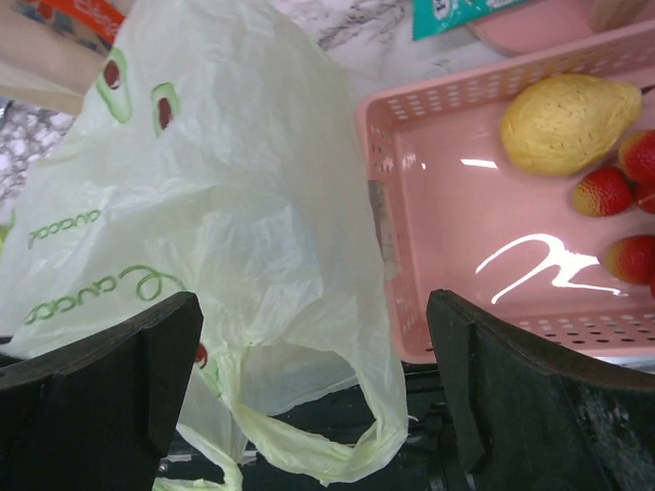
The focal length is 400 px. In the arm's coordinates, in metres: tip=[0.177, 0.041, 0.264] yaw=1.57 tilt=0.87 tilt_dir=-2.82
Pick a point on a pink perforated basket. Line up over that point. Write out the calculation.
Pink perforated basket: pixel (474, 227)
Spot straight below the gripper: (414, 252)
Error right in the image ≈ 0.053 m
Error up in the image ≈ 0.023 m
Image right, in the arm's axes = (cos(yaw), sin(yaw)) = (cos(1.57), sin(1.57)) = (0.001, 1.000)
Image up, in the arm's axes = (-sin(yaw), cos(yaw)) = (-1.000, 0.001)
Move = error right × image right + error up × image up = 0.053 × (0.001, 1.000) + 0.023 × (-1.000, 0.001) = (-0.023, 0.053) m
New position = tip + move = (0.177, 0.041) + (-0.023, 0.053) = (0.154, 0.094) m
Distance to move = √((-0.023)² + 0.053²) = 0.058 m
Lined up to begin with (within 0.02 m)? 0.058 ≥ 0.02, so no
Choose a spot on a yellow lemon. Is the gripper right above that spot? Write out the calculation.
Yellow lemon: pixel (567, 120)
Spot straight below the gripper: (414, 252)
Error right in the image ≈ 0.114 m
Error up in the image ≈ 0.097 m
Image right, in the arm's axes = (cos(yaw), sin(yaw)) = (cos(1.57), sin(1.57)) = (0.001, 1.000)
Image up, in the arm's axes = (-sin(yaw), cos(yaw)) = (-1.000, 0.001)
Move = error right × image right + error up × image up = 0.114 × (0.001, 1.000) + 0.097 × (-1.000, 0.001) = (-0.097, 0.114) m
New position = tip + move = (0.177, 0.041) + (-0.097, 0.114) = (0.080, 0.155) m
Distance to move = √((-0.097)² + 0.114²) = 0.150 m
Lined up (within 0.02 m)? 0.150 ≥ 0.02, so no
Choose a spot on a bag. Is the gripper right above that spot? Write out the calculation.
Bag: pixel (206, 174)
Spot straight below the gripper: (414, 252)
Error right in the image ≈ -0.076 m
Error up in the image ≈ 0.055 m
Image right, in the arm's axes = (cos(yaw), sin(yaw)) = (cos(1.57), sin(1.57)) = (0.001, 1.000)
Image up, in the arm's axes = (-sin(yaw), cos(yaw)) = (-1.000, 0.001)
Move = error right × image right + error up × image up = -0.076 × (0.001, 1.000) + 0.055 × (-1.000, 0.001) = (-0.055, -0.076) m
New position = tip + move = (0.177, 0.041) + (-0.055, -0.076) = (0.122, -0.035) m
Distance to move = √((-0.055)² + (-0.076)²) = 0.094 m
Lined up (within 0.02 m)? 0.094 ≥ 0.02, so no
